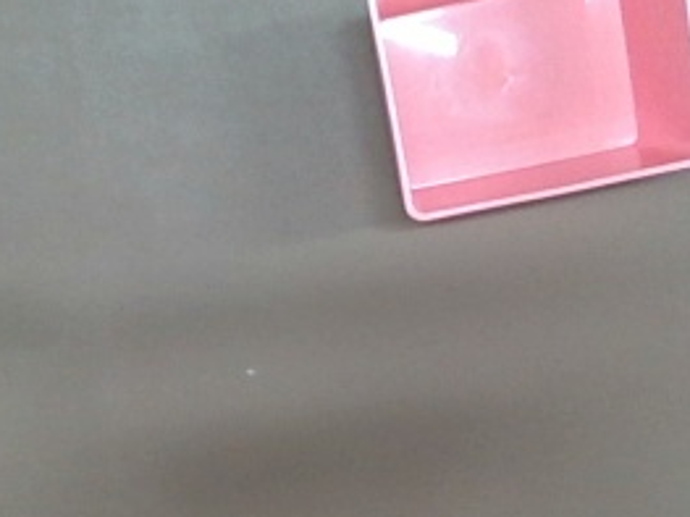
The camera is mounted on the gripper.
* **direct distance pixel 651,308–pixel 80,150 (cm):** 31.9
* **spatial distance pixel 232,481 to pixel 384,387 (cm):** 10.0
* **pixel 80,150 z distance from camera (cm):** 52.9
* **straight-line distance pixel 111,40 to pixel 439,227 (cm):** 19.7
